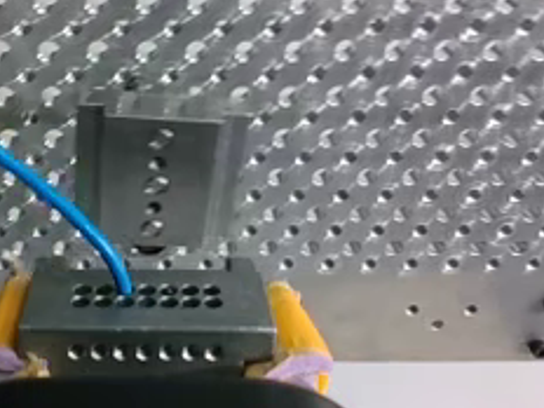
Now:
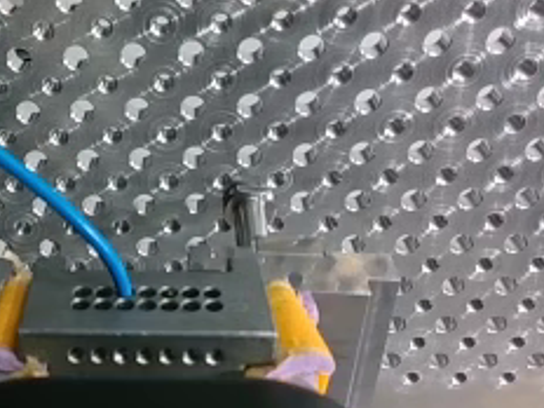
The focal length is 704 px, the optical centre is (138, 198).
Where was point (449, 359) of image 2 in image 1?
[319, 246]
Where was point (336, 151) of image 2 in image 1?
[222, 49]
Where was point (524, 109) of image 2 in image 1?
[381, 13]
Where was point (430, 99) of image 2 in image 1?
[302, 2]
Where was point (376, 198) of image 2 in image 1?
[257, 94]
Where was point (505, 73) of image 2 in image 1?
out of view
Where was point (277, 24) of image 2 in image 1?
out of view
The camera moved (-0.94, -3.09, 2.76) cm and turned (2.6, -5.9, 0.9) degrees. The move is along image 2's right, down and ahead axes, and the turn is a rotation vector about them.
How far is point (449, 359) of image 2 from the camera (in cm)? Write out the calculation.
Match in image 1: (319, 246)
Lens distortion: small
Without the rotation = (319, 246) rotated by (-2.6, 5.9, -0.9) degrees = (401, 277)
Disparity in y = 277 - 359 = -82 px
Pixels from centre = 277 - 198 = 79 px
Depth = (focal length × move down - pixels from centre × move ahead) / disparity = (704 × (-3.09) - 79 × 2.76) / (-82) = (-2175.36 - 218.04) / (-82) = -2393.4 / (-82) = 29.2 cm
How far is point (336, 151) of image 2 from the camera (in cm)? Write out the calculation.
Match in image 1: (222, 49)
Lens distortion: small
Without the rotation = (222, 49) rotated by (-2.6, 5.9, -0.9) degrees = (294, 78)
Disparity in y = 78 - 151 = -73 px
Pixels from centre = 78 - 198 = -120 px
Depth = (focal length × move down - pixels from centre × move ahead) / disparity = (704 × (-3.09) - (-120) × 2.76) / (-73) = (-2175.36 - (-331.2)) / (-73) = -1844.16 / (-73) = 25.3 cm
